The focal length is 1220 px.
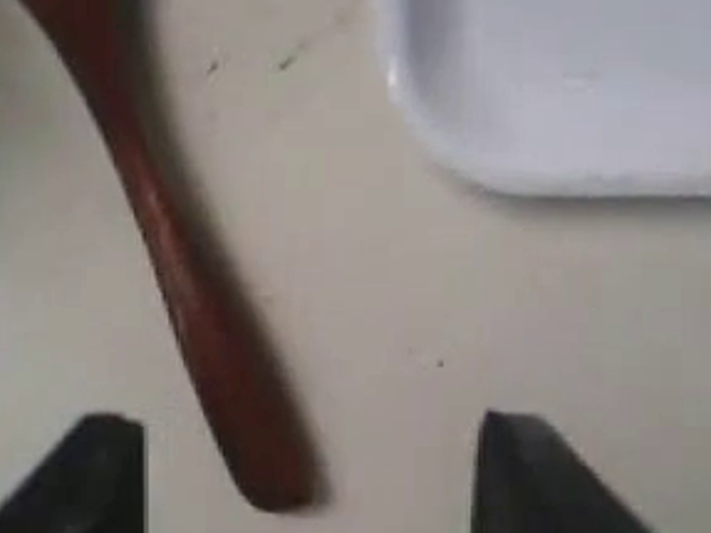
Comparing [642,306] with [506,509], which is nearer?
[506,509]

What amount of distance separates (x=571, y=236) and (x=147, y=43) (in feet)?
0.298

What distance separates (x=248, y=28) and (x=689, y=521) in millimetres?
141

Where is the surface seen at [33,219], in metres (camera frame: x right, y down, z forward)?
(-0.064, -0.009, 0.241)

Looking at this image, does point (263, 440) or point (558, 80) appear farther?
point (263, 440)

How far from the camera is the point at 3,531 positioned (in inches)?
3.63

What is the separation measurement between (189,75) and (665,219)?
97mm

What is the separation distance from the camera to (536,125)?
22.9 centimetres

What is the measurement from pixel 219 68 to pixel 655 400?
4.43 inches

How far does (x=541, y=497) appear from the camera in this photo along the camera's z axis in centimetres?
10.0

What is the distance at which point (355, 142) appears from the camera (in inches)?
9.26

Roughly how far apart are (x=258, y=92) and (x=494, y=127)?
45mm

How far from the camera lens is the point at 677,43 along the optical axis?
0.226m

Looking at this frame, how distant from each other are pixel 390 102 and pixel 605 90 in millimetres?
40

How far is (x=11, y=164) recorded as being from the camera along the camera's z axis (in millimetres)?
237

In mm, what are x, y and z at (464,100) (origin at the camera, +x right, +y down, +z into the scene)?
(20, -31, 226)

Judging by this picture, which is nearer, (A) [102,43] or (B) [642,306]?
(A) [102,43]

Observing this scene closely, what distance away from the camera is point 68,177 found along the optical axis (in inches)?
9.36

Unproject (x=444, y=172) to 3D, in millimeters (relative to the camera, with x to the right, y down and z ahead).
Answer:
(17, -18, 237)

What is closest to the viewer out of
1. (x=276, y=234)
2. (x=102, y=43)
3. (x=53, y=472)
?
(x=53, y=472)

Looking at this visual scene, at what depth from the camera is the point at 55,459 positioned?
0.104 metres

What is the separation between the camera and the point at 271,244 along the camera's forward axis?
24.3cm

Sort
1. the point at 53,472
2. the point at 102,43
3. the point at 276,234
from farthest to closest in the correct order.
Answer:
the point at 276,234 → the point at 102,43 → the point at 53,472
